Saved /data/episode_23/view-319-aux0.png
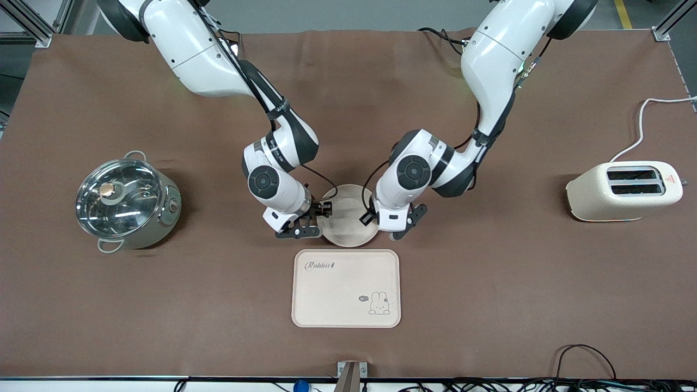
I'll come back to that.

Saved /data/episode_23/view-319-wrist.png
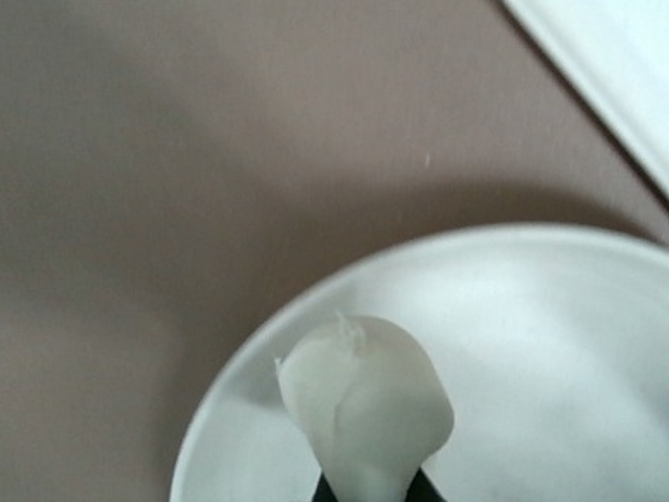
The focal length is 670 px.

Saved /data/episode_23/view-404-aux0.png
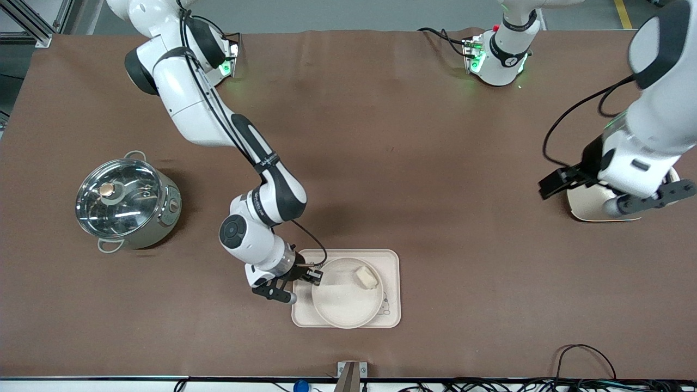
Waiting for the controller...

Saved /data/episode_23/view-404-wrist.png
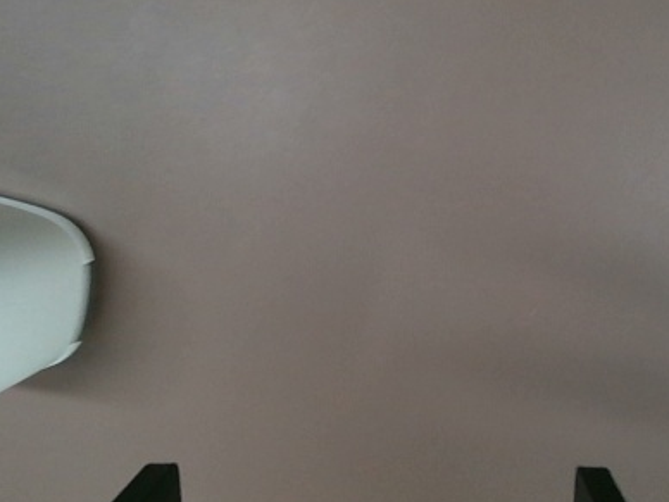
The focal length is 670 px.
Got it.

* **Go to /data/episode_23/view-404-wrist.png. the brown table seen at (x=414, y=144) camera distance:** 0.547 m
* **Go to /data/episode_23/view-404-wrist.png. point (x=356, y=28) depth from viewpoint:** 0.540 m
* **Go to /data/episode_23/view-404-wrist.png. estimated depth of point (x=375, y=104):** 0.546 m
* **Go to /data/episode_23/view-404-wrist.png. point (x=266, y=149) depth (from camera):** 0.562 m
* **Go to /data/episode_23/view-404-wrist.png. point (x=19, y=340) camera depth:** 0.502 m
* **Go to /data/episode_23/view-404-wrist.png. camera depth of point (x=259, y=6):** 0.547 m
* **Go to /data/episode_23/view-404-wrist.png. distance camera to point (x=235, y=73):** 0.557 m
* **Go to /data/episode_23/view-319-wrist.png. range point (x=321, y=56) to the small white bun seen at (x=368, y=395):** 0.095 m
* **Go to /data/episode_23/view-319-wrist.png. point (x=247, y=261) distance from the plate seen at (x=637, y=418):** 0.133 m
